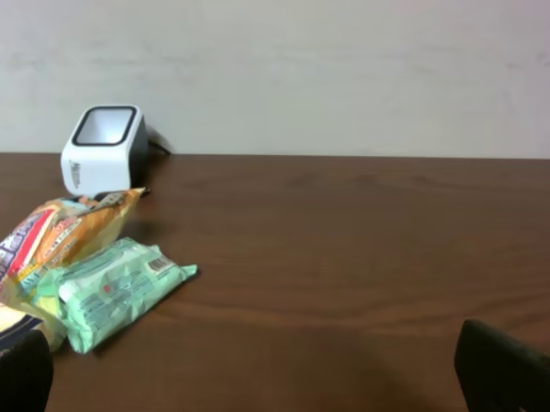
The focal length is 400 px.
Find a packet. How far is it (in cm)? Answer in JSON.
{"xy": [110, 287], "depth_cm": 31.2}
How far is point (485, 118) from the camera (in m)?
0.56
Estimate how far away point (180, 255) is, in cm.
40.1
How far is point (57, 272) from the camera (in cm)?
30.9
